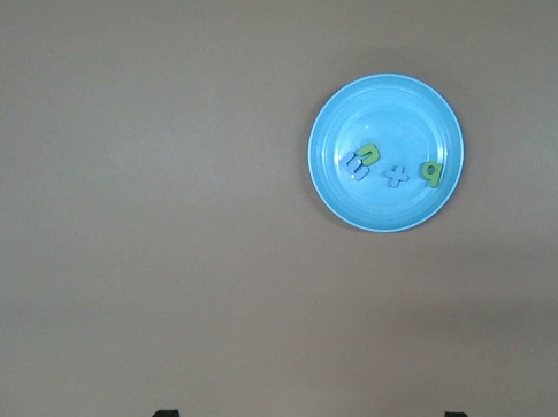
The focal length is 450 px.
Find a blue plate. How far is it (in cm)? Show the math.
Position in the image: (385, 149)
Opposite edges: (385, 74), (385, 231)
Size in pixels = 231 − 74 = 157 px
Physical size ≈ 19.8 cm
Depth = focal length × physical size ÷ size in pixels = 450 × 19.8 ÷ 157 = 56.8 cm
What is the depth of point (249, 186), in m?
0.61
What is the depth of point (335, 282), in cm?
62.7
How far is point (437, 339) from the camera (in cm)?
63.7
